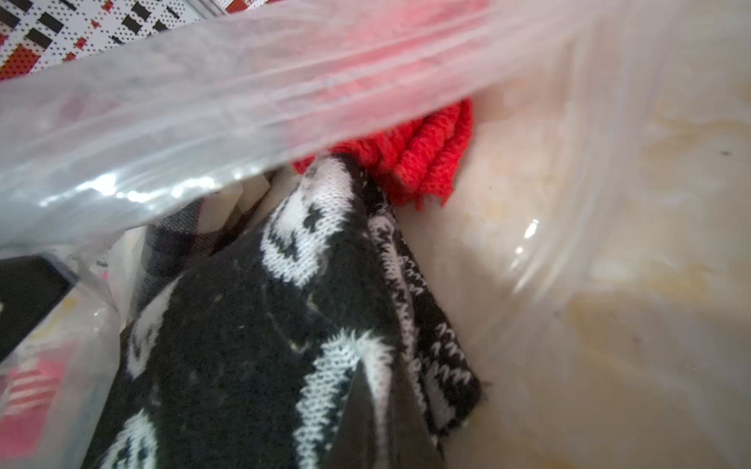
State the lateral offset of the black scarf @ 243,344 with respect to the gripper tips. In inches, please. Count right as positive.
Answer:
-2.3
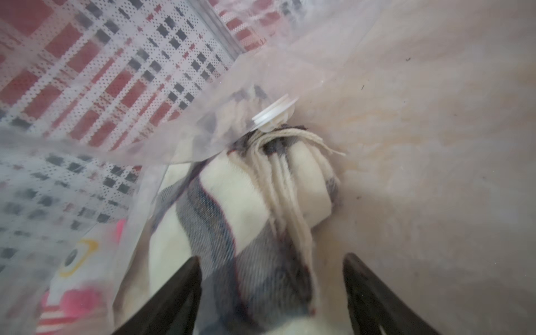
State the lateral offset of the cream-and-grey plaid scarf @ 232,221 with respect to the gripper tips. In inches, please. Positive means right.
Answer:
-1.1
